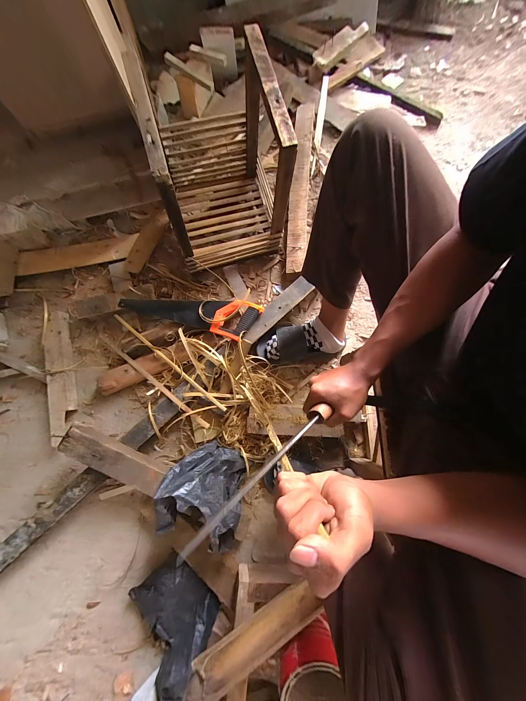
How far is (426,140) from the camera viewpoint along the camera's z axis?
0.940 metres

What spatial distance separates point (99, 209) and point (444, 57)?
1.591 m

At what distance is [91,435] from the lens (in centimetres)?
60.7

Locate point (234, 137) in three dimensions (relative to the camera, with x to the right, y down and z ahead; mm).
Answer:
(-81, -600, 666)

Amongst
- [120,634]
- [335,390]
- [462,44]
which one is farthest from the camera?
[462,44]

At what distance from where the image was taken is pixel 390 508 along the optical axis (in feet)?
0.750

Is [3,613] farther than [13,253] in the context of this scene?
No

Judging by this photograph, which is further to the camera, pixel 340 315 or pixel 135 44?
pixel 135 44

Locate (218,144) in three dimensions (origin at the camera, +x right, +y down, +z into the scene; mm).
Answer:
(-127, -587, 674)

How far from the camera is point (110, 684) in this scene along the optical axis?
0.580 meters

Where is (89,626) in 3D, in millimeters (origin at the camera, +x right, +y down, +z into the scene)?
(-443, 704, 604)

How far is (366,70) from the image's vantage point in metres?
0.946

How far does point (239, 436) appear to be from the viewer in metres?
0.654

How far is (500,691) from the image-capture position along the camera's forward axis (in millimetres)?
222

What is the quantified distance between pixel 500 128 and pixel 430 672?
164.1 centimetres

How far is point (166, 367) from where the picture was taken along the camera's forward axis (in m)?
0.705

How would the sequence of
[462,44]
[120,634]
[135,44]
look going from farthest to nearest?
[462,44] → [135,44] → [120,634]

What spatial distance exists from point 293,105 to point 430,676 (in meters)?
1.416

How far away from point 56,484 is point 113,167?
1.017 m

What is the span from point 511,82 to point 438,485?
1.741 metres

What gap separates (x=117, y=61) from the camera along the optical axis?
506mm

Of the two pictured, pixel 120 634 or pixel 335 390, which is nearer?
pixel 335 390

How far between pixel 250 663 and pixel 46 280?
1149 millimetres
